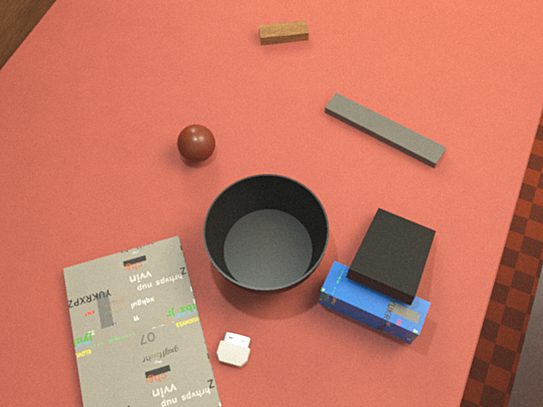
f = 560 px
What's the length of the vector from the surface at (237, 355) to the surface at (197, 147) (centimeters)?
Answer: 22.4 centimetres.
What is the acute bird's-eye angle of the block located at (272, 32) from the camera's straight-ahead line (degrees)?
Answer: 86 deg.
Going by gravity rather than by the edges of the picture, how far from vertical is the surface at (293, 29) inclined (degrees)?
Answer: 90 deg.
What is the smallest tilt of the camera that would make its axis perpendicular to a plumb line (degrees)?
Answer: 64 deg.
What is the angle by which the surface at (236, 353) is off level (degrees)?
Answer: 0 deg.
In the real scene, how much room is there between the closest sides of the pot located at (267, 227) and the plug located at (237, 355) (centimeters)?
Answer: 4.3 centimetres.
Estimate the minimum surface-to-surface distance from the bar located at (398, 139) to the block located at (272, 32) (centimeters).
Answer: 9.5 centimetres.
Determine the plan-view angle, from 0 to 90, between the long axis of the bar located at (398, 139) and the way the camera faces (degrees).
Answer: 54 deg.
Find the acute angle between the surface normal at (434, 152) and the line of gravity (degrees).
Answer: 0 deg.
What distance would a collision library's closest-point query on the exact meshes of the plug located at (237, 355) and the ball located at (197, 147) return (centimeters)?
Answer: 19.1 centimetres.
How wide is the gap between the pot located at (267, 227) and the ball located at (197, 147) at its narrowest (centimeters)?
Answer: 6.8 centimetres.
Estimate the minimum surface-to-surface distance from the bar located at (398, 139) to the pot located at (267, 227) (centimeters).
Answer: 12.8 centimetres.
